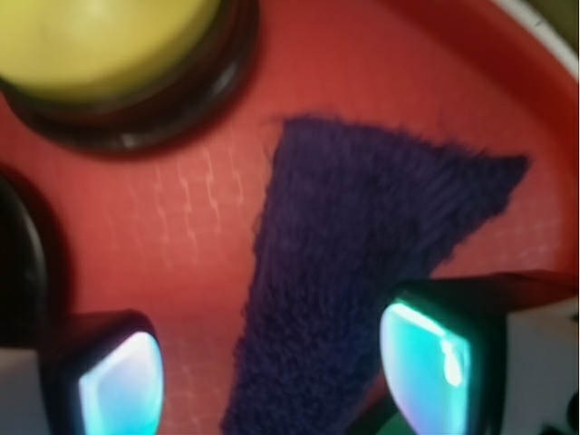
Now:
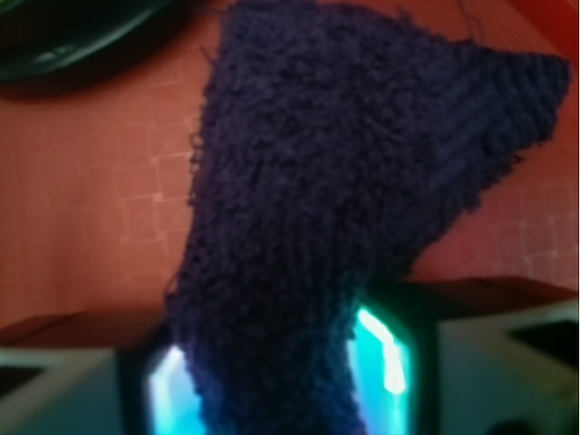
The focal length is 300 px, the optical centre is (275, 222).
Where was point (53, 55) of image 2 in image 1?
[131, 138]
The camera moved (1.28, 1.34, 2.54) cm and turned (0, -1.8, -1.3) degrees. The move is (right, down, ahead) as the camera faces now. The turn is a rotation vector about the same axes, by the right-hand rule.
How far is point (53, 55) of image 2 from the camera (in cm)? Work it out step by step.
In image 1: (131, 138)
Lens distortion: too large to triangulate
Depth by eye: about 6.6 cm
